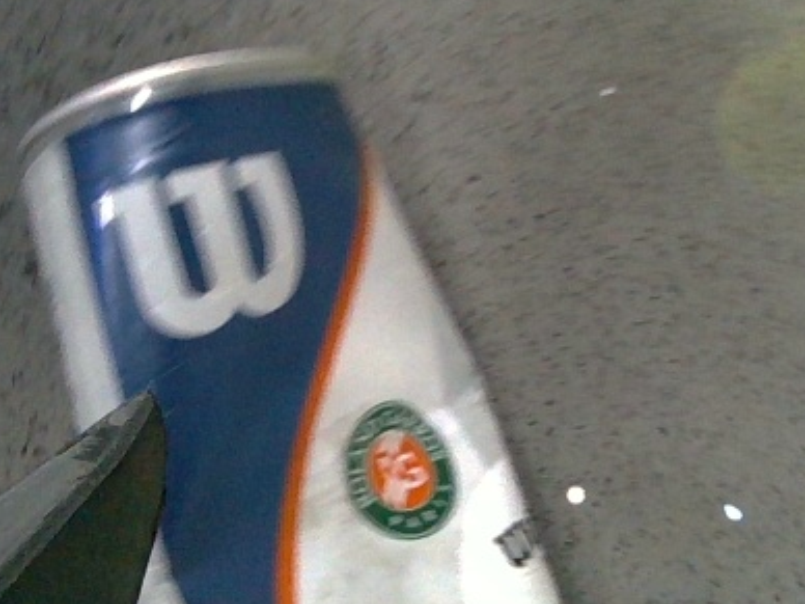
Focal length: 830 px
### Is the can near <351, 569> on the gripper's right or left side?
left

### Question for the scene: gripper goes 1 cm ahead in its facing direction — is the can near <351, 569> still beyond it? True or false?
true

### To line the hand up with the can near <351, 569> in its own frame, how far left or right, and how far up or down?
left: 2.4 cm and down: 7.0 cm

